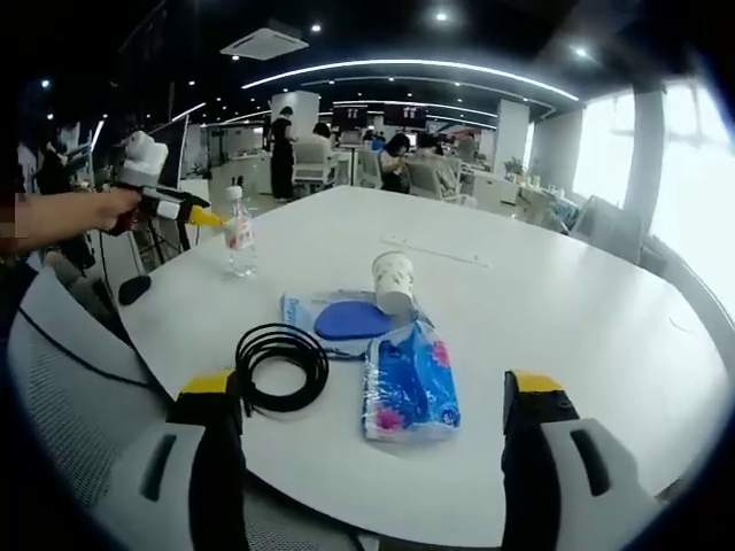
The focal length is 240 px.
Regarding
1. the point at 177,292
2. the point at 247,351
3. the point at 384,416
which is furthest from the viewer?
the point at 177,292

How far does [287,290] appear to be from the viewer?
42.1 centimetres

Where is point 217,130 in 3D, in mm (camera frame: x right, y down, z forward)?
(-3703, -3391, 4250)

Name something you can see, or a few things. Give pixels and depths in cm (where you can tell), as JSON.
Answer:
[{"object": "white paper cup", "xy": [393, 281], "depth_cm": 35.1}, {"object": "blue printed tissue pack", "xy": [410, 385], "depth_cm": 24.0}, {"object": "clear pouch", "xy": [345, 318]}, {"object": "worktop", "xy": [574, 310], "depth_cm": 40.4}, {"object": "small clear bottle", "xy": [238, 235]}]

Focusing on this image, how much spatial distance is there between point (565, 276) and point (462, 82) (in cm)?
518.8

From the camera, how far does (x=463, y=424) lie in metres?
0.219

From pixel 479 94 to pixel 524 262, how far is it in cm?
564.0

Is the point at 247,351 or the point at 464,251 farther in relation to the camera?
the point at 464,251

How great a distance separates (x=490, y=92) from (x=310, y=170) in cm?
445.6

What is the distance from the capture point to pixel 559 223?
1.937 metres

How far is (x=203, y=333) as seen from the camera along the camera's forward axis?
0.997 feet

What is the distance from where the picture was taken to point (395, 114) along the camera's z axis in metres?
2.824

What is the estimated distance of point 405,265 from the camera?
0.378 metres

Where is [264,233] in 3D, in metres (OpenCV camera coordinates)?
(-0.304, -0.106, 0.642)

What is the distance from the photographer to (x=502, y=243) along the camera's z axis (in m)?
0.703

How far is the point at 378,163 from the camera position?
245.1 centimetres

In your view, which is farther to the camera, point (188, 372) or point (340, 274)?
point (340, 274)

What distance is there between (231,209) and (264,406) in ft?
1.128
